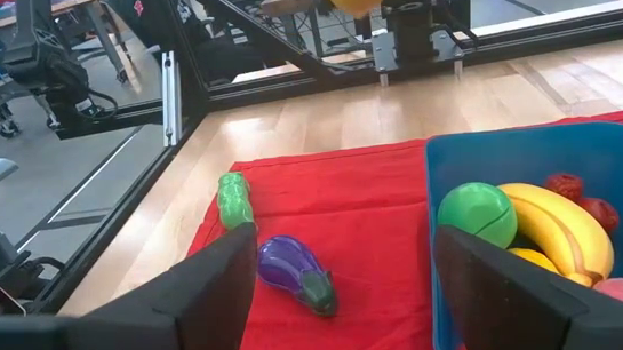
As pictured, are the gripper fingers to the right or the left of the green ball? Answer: left
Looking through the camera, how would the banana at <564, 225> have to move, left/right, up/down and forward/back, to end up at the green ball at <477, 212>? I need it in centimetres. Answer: left: 5.0 cm; up: 0.8 cm; forward: 0.7 cm
